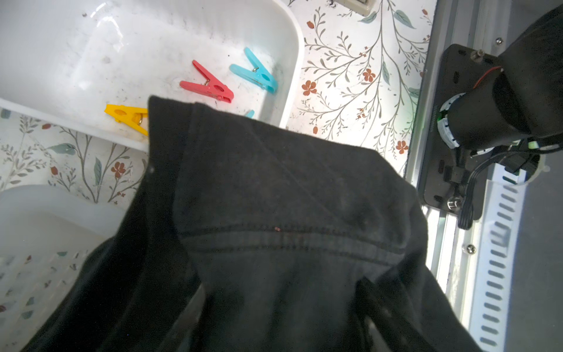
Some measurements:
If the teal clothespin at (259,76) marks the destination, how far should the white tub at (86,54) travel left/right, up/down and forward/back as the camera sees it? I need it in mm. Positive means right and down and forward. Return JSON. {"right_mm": 183, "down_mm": 15, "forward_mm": 16}
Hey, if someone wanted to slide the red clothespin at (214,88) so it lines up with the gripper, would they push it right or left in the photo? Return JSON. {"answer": "right"}
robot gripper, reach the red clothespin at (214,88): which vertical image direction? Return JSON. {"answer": "up"}
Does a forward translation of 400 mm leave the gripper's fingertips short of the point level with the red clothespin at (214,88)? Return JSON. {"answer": false}
